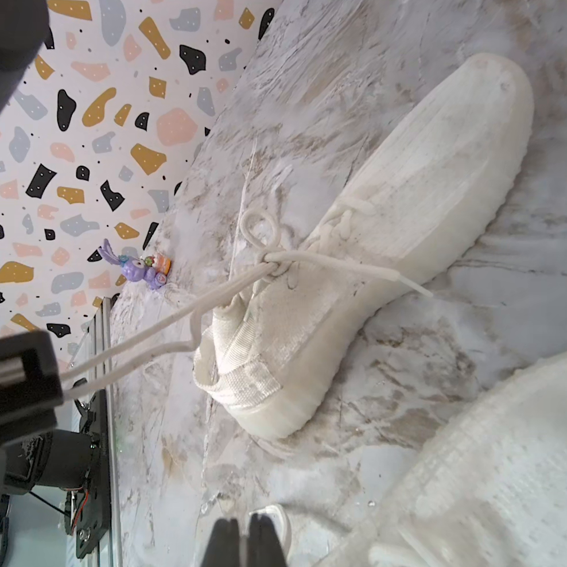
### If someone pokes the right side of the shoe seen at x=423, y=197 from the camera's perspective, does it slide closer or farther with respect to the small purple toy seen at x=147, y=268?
closer

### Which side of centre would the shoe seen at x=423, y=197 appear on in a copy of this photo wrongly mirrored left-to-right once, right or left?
left

